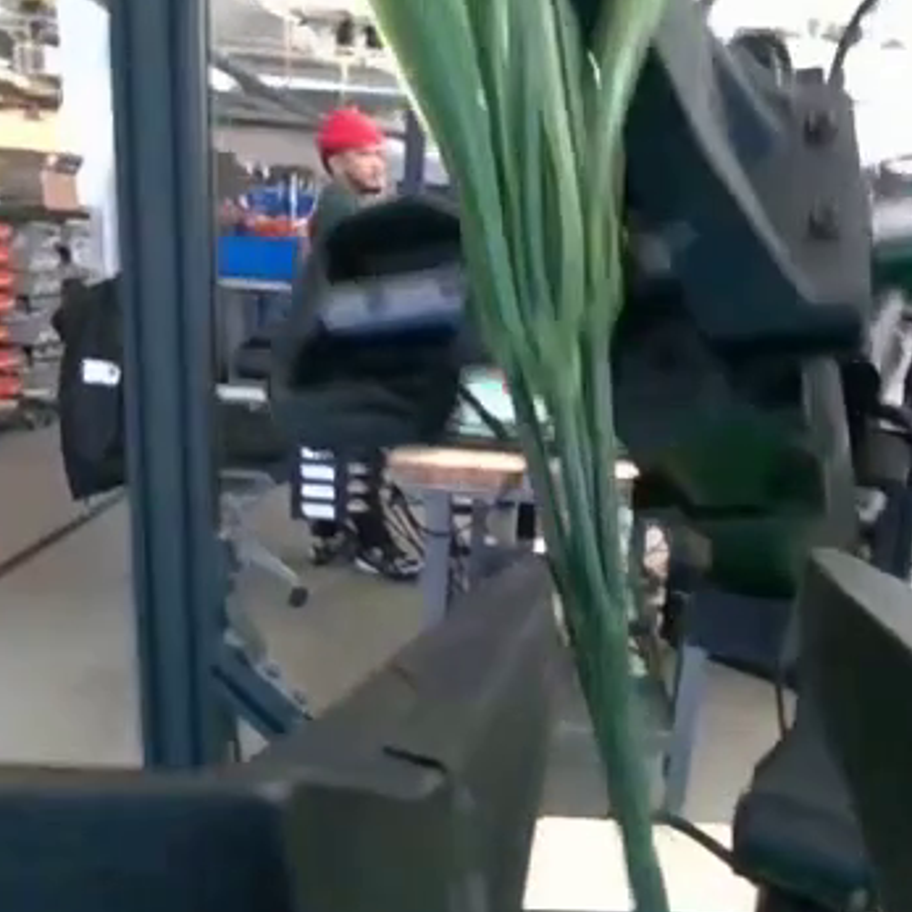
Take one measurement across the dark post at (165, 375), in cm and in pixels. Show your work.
Real size ≈ 4.1 cm
Endpoints: (123, 377), (213, 373)
Size in the image = sqrt((213 - 123)^2 + (377 - 373)^2) = 90 px
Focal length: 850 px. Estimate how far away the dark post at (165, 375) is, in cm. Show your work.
Distance from the camera = focal length * real size / size in the image = 850 * 4.1 / 90 = 38.7 cm
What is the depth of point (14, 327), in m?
3.942
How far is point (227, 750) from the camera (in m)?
0.460
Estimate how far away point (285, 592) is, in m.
2.961
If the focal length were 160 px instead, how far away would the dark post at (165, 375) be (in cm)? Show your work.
Distance from the camera = focal length * real size / size in the image = 160 * 4.1 / 90 = 7.3 cm
